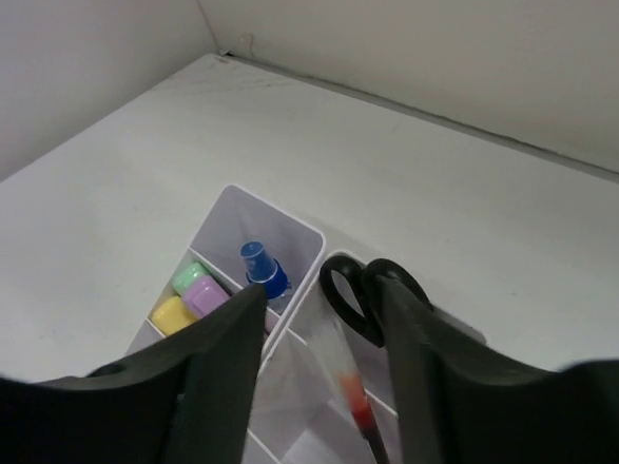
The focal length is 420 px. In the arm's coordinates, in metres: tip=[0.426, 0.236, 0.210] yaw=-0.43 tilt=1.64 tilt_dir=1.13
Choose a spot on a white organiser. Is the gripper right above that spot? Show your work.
White organiser: at (306, 442)
Going straight down, the gripper lands at: (377, 450)
Gap right in the image ≈ -0.049 m
Gap up in the image ≈ 0.007 m
Image right, in the arm's axes = (cos(yaw), sin(yaw)) = (cos(-0.43), sin(-0.43)) = (0.909, -0.417)
Image up, in the arm's axes = (-sin(yaw), cos(yaw)) = (0.417, 0.909)
Move = gap right × image right + gap up × image up = -0.049 × (0.909, -0.417) + 0.007 × (0.417, 0.909) = (-0.042, 0.027) m
New position = tip + move = (0.426, 0.236) + (-0.042, 0.027) = (0.384, 0.263) m
Length of the move = √((-0.042)² + 0.027²) = 0.050 m
Lined up (within 0.02 m)? 0.050 ≥ 0.02, so no
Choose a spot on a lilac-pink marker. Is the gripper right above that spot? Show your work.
Lilac-pink marker: at (195, 286)
Going straight down, the gripper lands at: (377, 450)
Gap right in the image ≈ -0.098 m
Gap up in the image ≈ 0.070 m
Image right, in the arm's axes = (cos(yaw), sin(yaw)) = (cos(-0.43), sin(-0.43)) = (0.909, -0.417)
Image up, in the arm's axes = (-sin(yaw), cos(yaw)) = (0.417, 0.909)
Move = gap right × image right + gap up × image up = -0.098 × (0.909, -0.417) + 0.070 × (0.417, 0.909) = (-0.060, 0.104) m
New position = tip + move = (0.426, 0.236) + (-0.060, 0.104) = (0.366, 0.340) m
Length of the move = √((-0.060)² + 0.104²) = 0.120 m
Lined up (within 0.02 m)? 0.120 ≥ 0.02, so no
